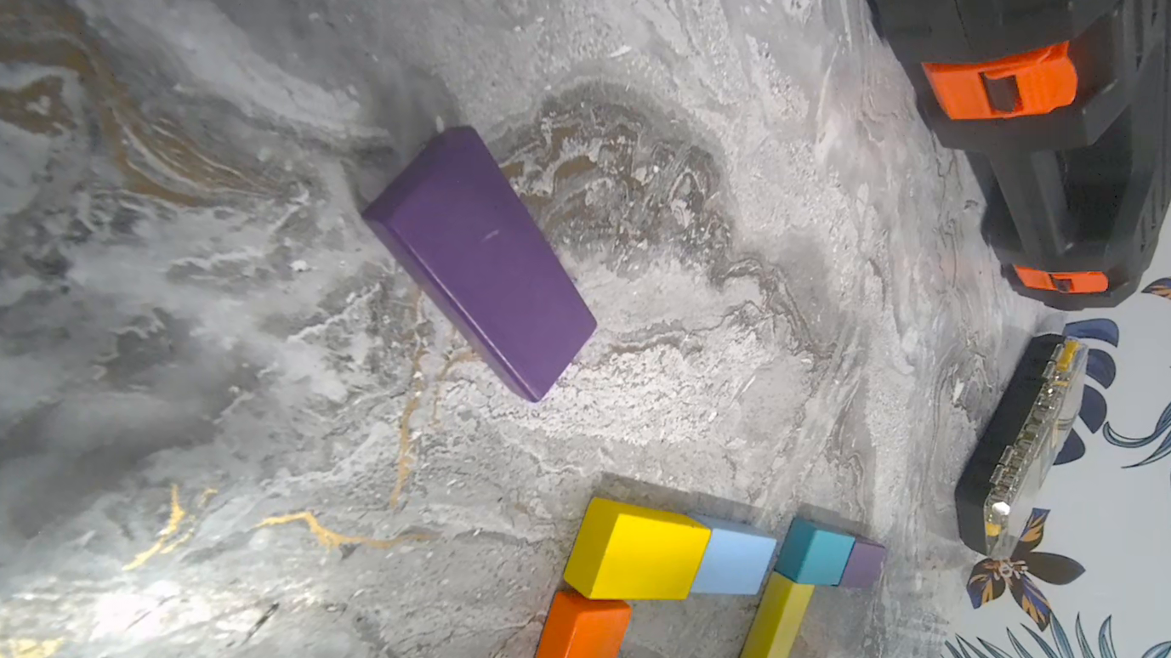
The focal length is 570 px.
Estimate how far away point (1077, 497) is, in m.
0.67
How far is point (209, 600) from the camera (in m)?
0.13
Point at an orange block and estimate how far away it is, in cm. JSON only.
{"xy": [585, 626], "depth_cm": 19.7}
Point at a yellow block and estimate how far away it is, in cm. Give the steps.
Location: (636, 555)
Opposite edges: (628, 599), (646, 508)
Size in pixels = √((646 - 628)² + (599 - 508)²) = 93 px
True size ≈ 3.2 cm
Distance = focal length × true size / size in pixels = 570 × 3.2 / 93 = 19.6 cm
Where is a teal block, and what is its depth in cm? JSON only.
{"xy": [811, 562], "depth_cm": 31.1}
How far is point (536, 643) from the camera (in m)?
0.20
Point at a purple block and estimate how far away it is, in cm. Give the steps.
Location: (449, 215)
Opposite edges: (409, 164), (574, 356)
Size in pixels = √((574 - 409)² + (356 - 164)²) = 253 px
True size ≈ 6.0 cm
Distance = focal length × true size / size in pixels = 570 × 6.0 / 253 = 13.5 cm
